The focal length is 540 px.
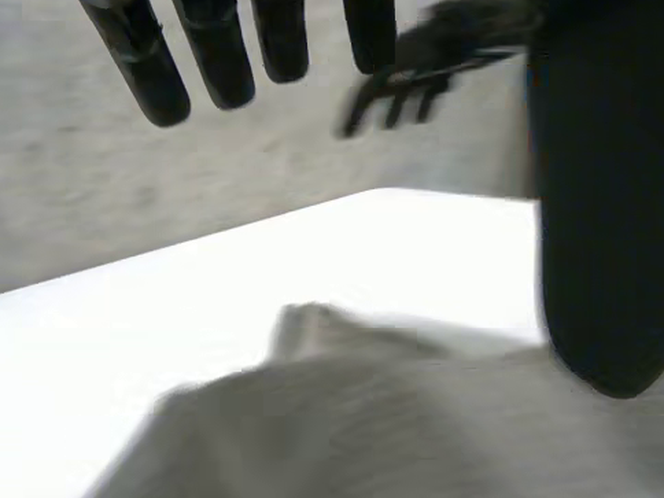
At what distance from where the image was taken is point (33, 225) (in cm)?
63.3

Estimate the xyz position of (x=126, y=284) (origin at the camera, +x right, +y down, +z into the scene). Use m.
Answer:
(-0.228, 0.039, 0.622)

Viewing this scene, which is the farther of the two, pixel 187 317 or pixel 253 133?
pixel 253 133

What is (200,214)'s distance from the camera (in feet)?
2.521

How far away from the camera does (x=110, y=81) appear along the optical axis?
65.9cm

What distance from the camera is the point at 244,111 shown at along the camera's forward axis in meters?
0.788

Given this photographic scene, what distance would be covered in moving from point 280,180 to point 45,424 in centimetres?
52.8

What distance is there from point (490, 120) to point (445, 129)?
180 mm

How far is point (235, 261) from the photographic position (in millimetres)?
671

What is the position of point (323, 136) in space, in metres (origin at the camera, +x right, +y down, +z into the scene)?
(-0.014, -0.188, 0.893)

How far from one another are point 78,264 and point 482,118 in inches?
34.97

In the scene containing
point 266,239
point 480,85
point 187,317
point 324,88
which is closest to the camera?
point 187,317

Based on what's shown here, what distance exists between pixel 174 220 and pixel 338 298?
31.1 cm

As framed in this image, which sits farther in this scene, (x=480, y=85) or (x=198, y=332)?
(x=480, y=85)

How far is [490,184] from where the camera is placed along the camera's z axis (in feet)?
4.135

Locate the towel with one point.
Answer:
[401, 460]

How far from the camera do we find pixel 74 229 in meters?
0.662

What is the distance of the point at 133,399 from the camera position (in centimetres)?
40.5
